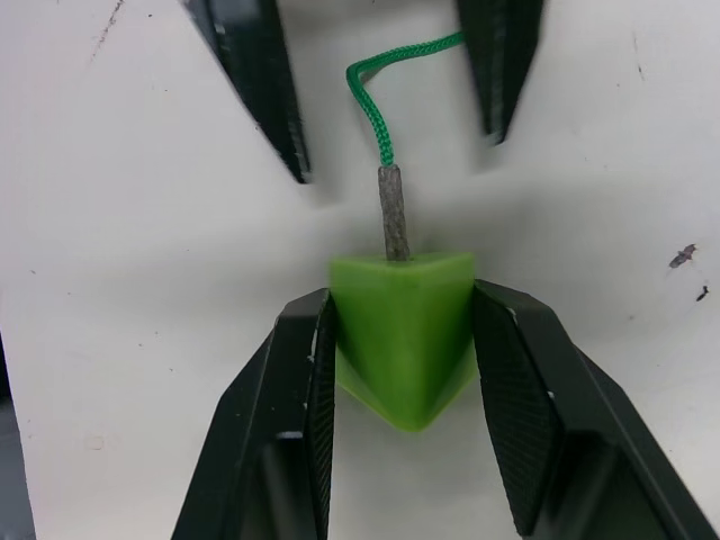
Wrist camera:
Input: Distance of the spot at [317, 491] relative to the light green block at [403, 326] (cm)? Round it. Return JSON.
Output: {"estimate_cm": 3}
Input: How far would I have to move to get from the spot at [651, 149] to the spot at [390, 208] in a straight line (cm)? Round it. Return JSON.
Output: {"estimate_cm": 7}
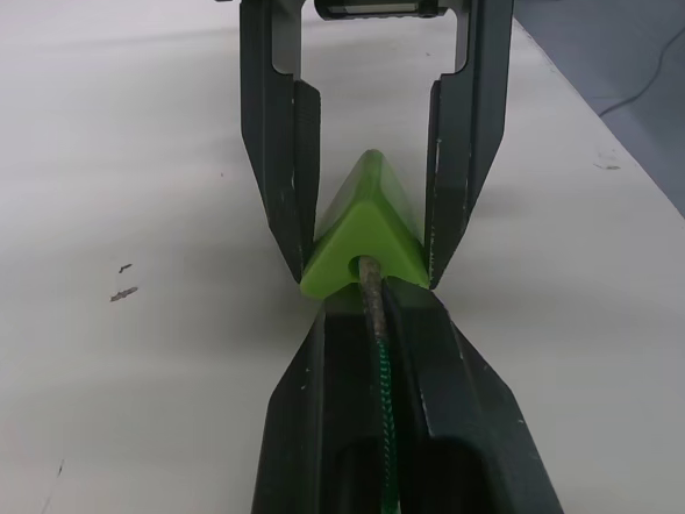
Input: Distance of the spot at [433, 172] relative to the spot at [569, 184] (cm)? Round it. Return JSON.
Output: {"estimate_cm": 7}
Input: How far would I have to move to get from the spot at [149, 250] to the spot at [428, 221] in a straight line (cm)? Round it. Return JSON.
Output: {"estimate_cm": 8}
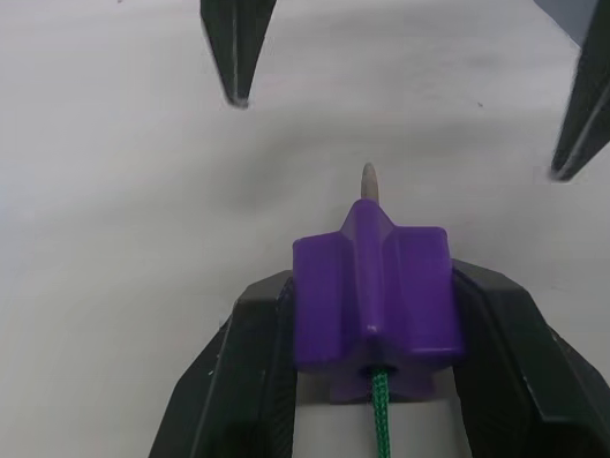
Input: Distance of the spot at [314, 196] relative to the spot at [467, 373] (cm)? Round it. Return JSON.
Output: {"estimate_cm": 7}
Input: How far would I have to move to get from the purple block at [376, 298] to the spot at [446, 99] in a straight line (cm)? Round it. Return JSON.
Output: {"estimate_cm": 11}
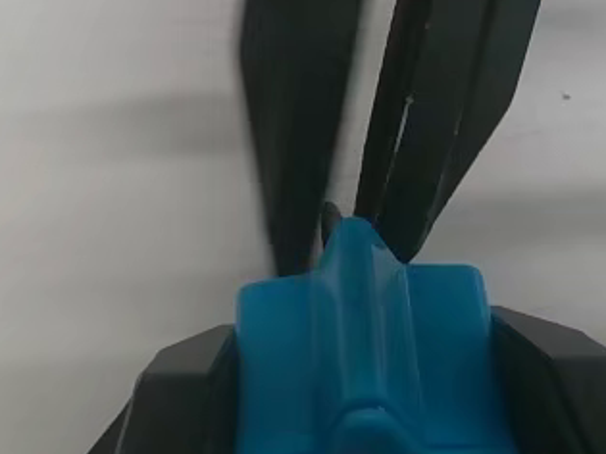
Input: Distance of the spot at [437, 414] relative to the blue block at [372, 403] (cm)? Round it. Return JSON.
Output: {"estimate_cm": 1}
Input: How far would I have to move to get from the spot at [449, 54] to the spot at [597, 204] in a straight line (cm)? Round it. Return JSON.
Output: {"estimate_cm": 5}
